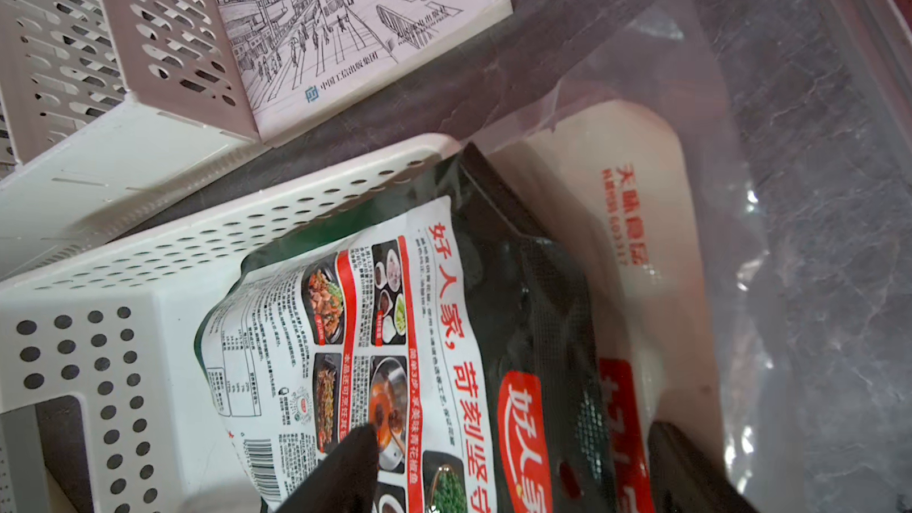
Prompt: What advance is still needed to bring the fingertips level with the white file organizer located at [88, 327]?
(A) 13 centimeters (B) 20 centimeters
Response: (A) 13 centimeters

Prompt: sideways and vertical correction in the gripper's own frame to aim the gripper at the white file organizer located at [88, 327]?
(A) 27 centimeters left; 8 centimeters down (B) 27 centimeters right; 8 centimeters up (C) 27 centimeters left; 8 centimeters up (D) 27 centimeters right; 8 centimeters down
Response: (A) 27 centimeters left; 8 centimeters down

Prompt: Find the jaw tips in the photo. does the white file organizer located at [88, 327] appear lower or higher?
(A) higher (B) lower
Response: (A) higher

